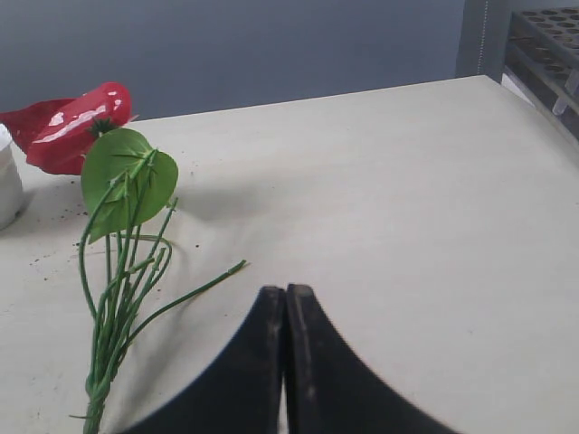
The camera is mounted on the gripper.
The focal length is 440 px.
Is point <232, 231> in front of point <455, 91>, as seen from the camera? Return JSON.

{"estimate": true}

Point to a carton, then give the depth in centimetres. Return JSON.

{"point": null, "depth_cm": null}

